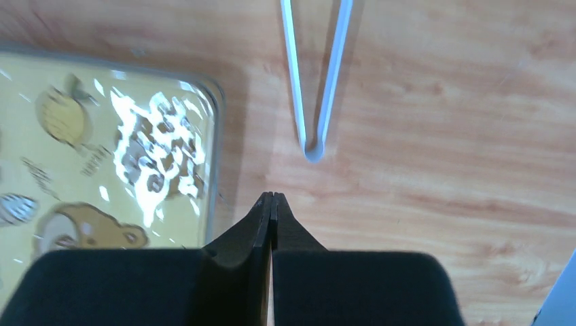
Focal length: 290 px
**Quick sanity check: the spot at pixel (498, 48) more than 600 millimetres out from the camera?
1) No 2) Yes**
1) No

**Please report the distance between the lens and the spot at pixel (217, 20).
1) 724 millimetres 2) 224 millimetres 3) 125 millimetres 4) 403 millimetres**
2) 224 millimetres

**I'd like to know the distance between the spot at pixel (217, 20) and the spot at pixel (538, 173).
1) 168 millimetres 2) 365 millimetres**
2) 365 millimetres

